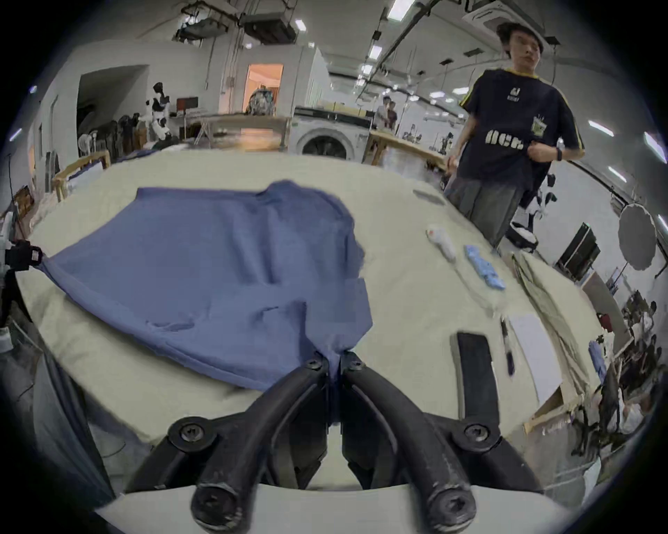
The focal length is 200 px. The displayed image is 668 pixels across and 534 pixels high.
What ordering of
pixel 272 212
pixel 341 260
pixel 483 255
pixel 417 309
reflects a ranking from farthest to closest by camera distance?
pixel 483 255 > pixel 272 212 > pixel 341 260 > pixel 417 309

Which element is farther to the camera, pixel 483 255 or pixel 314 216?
pixel 483 255

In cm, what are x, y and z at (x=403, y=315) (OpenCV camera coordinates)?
(10.8, 7.4, 28.8)

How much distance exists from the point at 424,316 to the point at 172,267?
16.71 inches

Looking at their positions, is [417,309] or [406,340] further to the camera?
[417,309]

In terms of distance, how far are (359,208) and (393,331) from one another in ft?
1.210

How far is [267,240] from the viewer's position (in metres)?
0.333

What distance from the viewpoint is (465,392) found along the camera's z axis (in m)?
0.193

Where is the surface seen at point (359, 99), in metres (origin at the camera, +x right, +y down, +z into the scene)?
(0.933, -6.097, 5.450)

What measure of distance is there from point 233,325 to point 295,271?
0.408 feet

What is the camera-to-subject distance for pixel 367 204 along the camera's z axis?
56.2 centimetres

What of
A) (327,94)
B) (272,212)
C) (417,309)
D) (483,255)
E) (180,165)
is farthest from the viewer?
(327,94)

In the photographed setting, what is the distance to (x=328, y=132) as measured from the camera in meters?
1.244

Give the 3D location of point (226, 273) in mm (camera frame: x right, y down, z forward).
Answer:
(-166, 10, 278)

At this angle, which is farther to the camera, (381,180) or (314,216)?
(381,180)

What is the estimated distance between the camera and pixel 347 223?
412 mm

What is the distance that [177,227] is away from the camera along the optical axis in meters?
0.327

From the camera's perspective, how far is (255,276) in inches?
11.10

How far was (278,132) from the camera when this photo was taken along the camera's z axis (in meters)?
1.398

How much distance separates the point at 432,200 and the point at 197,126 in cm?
593.5

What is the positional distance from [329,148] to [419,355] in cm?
153.4

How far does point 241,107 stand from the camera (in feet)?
14.231

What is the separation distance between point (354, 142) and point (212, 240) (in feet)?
4.470
